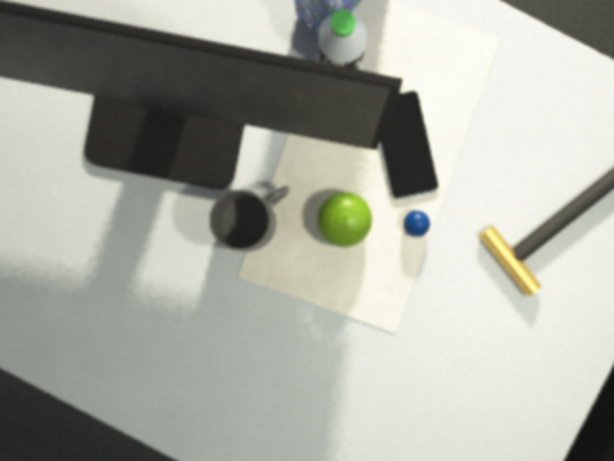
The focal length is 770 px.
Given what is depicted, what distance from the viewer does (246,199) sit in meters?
1.104

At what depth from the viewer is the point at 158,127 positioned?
3.637 feet

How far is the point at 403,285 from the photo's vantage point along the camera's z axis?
1.096 meters

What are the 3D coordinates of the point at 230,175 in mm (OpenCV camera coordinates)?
(-108, -78, 1103)

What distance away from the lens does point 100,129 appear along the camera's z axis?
111.1cm

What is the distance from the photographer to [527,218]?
3.593ft

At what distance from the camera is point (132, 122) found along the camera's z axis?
1.110 metres

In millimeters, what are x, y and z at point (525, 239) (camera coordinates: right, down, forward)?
(311, 12, 1076)

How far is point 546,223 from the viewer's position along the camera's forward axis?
42.30 inches

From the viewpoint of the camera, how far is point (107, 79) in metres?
0.847

